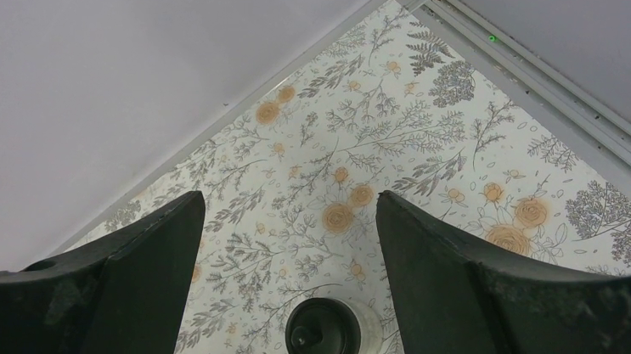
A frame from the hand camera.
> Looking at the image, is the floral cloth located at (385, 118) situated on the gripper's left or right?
Right
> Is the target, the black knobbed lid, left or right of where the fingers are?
Right
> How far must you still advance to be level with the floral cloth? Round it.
0.26m
